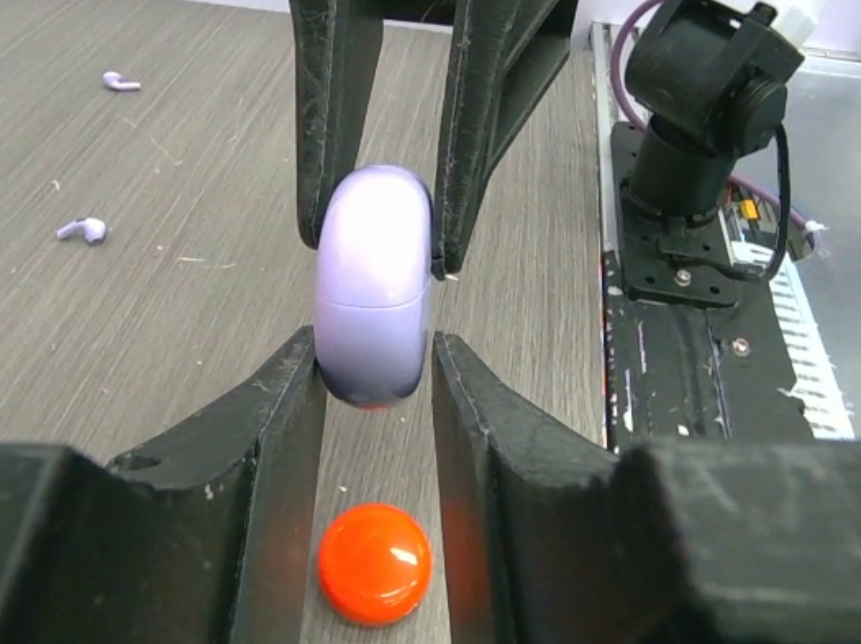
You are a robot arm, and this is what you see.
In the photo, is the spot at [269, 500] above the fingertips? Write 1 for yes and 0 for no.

0

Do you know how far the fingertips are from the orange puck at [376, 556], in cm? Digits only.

16.0

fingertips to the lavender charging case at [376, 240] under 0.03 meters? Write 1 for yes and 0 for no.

0

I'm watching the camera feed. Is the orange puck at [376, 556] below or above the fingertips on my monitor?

below

